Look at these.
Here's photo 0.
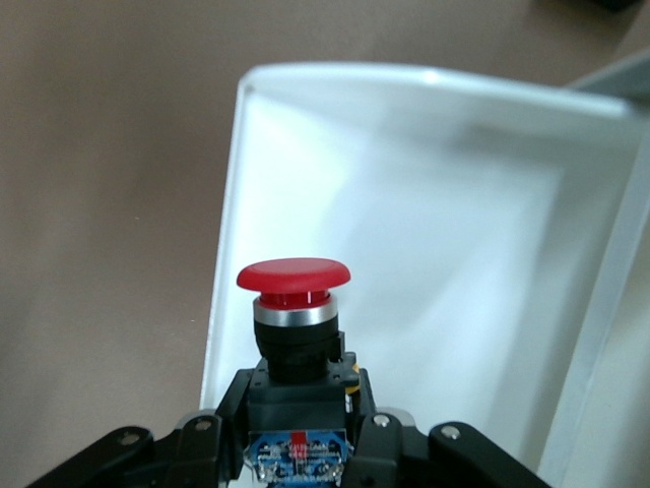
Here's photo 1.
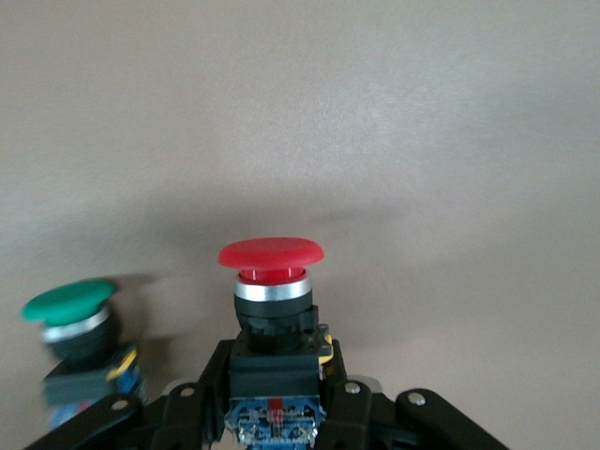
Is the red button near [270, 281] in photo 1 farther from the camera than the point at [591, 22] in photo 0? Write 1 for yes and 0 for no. 0
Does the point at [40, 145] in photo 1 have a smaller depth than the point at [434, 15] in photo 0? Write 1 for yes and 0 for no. 1
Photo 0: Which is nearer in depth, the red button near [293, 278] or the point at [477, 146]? red button near [293, 278]
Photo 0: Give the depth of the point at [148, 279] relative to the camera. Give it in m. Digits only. 0.372
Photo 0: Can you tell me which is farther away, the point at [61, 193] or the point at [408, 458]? point at [61, 193]
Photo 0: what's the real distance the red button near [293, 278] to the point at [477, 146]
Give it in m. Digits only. 0.145
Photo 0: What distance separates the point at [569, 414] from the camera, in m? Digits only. 0.244
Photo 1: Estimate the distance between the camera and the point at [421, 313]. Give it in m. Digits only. 0.207
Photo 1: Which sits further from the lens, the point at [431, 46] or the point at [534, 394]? point at [534, 394]
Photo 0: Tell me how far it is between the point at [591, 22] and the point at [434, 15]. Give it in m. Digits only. 0.126
